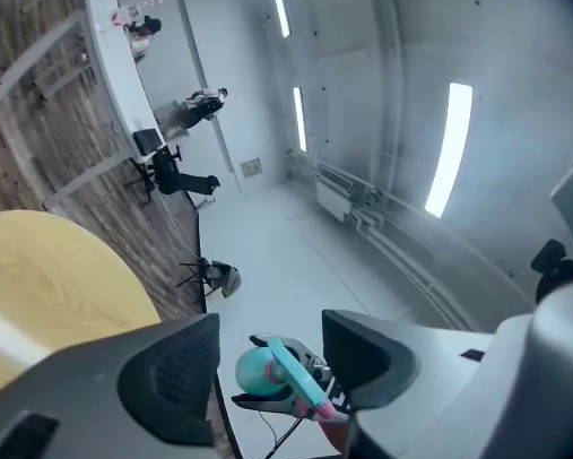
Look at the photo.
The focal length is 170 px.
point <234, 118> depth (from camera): 383 cm
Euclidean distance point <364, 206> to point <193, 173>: 429 cm
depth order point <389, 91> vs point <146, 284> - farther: point <389, 91>
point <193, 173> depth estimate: 416 cm
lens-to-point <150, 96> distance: 257 cm
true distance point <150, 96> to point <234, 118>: 212 cm
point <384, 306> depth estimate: 228 cm
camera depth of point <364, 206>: 305 cm
